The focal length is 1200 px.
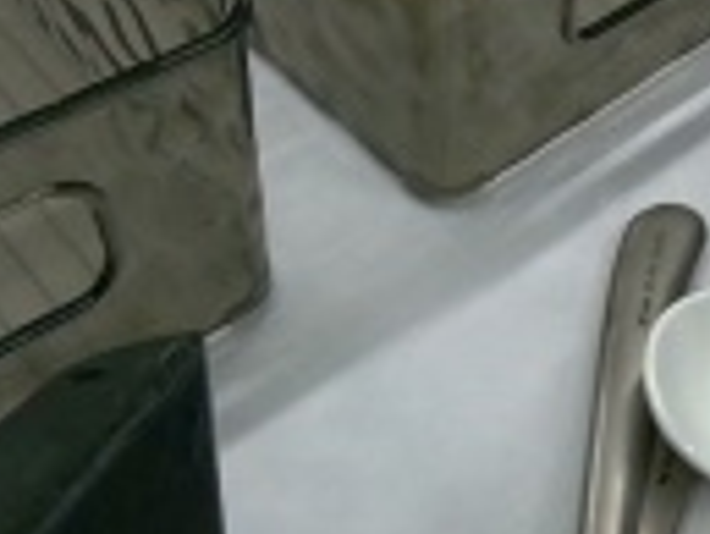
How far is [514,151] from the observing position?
0.273 m

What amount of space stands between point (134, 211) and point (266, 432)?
0.054m

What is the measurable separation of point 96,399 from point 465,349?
6.59 inches

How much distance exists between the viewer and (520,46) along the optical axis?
247 mm

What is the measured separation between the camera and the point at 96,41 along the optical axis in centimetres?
28.0

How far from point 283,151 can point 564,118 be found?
0.216 feet

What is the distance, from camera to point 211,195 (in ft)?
0.733

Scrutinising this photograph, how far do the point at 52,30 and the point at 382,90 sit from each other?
3.52 inches

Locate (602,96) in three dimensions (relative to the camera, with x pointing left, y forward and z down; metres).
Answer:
(-0.060, 0.283, -0.041)

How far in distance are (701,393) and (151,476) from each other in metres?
0.157

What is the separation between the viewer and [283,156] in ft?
0.931

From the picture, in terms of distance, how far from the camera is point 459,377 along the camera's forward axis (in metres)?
0.246

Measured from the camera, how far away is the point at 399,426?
24.0cm

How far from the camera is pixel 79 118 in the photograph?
190 millimetres

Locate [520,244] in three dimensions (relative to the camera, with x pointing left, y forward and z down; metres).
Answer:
(-0.038, 0.266, -0.005)

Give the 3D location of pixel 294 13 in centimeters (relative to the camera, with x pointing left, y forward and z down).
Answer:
(1.2, 27.5, -5.6)

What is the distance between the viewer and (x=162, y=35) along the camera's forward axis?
0.243 meters
